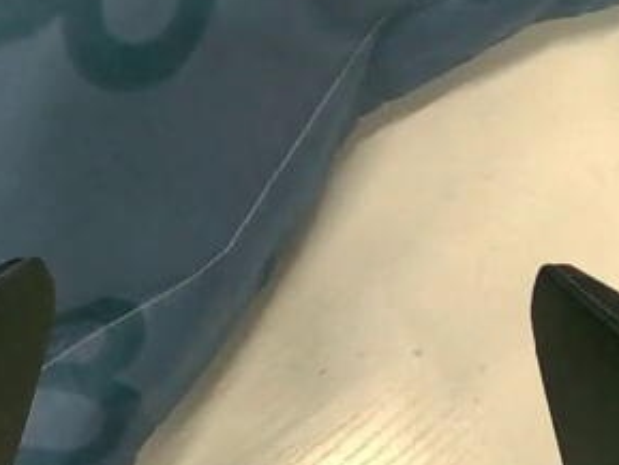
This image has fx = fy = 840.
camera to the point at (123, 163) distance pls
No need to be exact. 20 cm
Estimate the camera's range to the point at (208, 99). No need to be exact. 20 cm
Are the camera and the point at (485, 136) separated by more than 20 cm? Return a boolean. true
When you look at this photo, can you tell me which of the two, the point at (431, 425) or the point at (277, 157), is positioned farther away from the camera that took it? the point at (431, 425)
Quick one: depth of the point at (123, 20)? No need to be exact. 18 cm
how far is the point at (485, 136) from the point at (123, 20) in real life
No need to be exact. 17 cm
